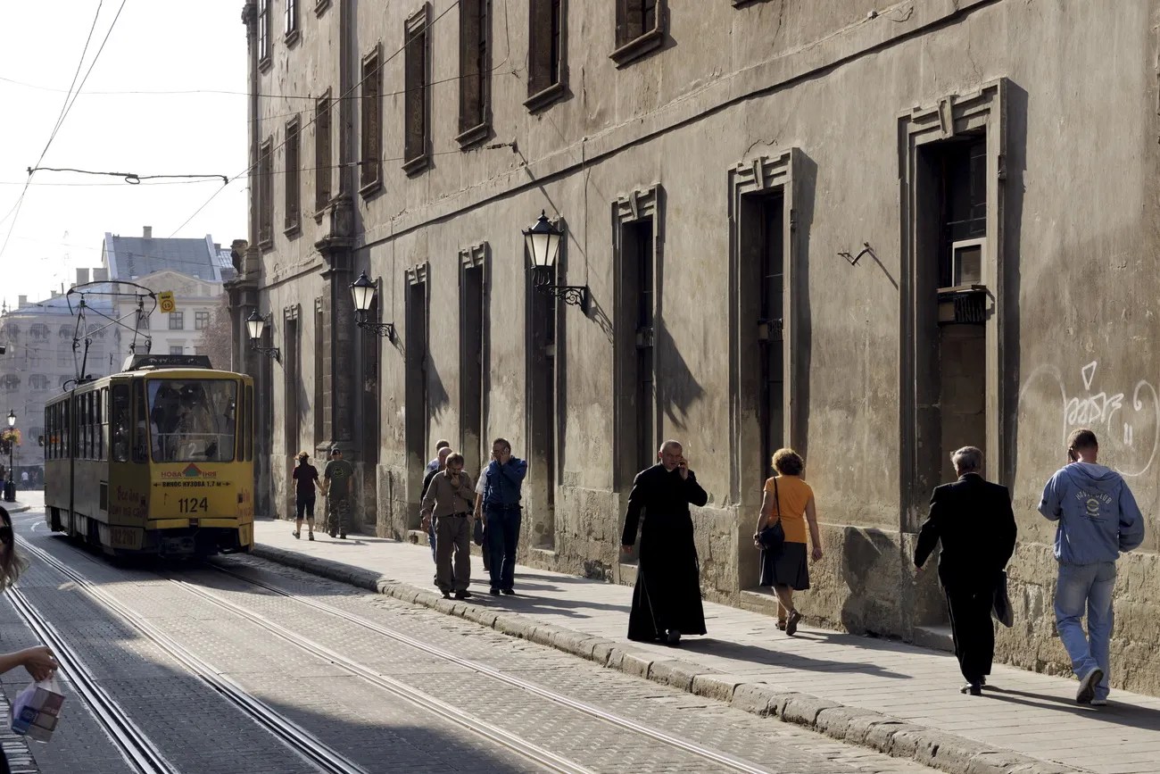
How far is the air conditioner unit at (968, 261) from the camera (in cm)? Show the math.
Endpoints: (968, 239), (968, 286)
Real size ≈ 35.7 cm
Apparent size = 286 - 239 = 47 px
Focal length ≈ 1640 px
Distance = focal length · real size / apparent size = 1640 · 35.7 / 47 = 1245.7 cm
